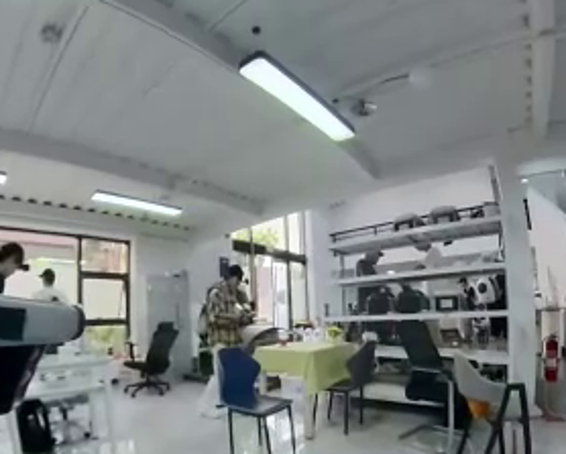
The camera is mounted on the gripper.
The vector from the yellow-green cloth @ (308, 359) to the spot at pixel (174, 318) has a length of 11.0 ft.
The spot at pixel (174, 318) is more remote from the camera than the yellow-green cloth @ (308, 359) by 8.5 ft.
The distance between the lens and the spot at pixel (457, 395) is 5.8 ft.
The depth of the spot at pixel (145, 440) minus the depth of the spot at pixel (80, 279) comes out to -7.9 ft.
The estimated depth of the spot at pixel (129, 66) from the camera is 6.8 ft.
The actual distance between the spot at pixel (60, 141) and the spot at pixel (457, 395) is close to 13.3 ft.
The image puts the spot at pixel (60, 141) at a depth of 8.8 ft.
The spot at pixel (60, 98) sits 7.2 ft from the camera.
